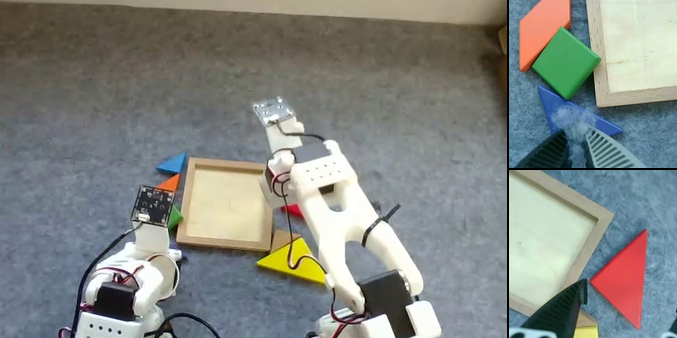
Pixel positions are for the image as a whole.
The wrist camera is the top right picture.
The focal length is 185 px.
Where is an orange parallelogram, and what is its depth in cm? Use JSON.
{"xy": [543, 31], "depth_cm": 12.6}
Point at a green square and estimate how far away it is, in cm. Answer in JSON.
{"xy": [566, 62], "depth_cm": 11.9}
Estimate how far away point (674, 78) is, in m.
0.128
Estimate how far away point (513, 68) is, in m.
0.134
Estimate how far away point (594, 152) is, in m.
0.092
